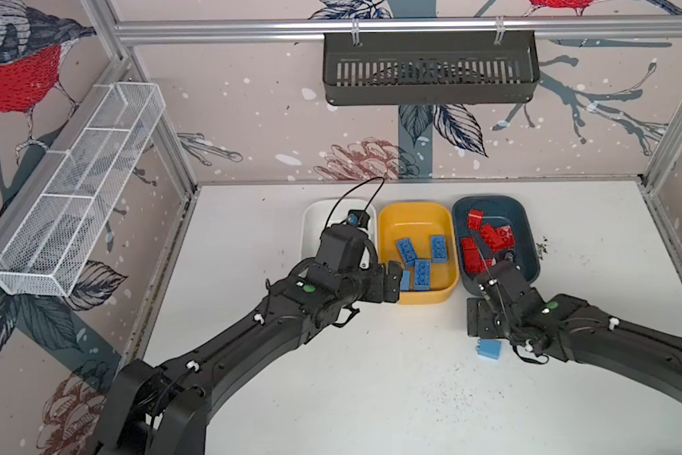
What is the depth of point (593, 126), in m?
1.163
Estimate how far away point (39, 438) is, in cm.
76.5
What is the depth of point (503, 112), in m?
1.134
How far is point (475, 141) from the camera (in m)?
1.202
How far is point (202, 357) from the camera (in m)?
0.492
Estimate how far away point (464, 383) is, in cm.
90.0
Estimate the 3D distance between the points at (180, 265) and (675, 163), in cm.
119.4
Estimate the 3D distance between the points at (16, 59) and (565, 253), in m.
1.068
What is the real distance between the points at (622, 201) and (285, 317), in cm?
94.2
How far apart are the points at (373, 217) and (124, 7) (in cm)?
63.4
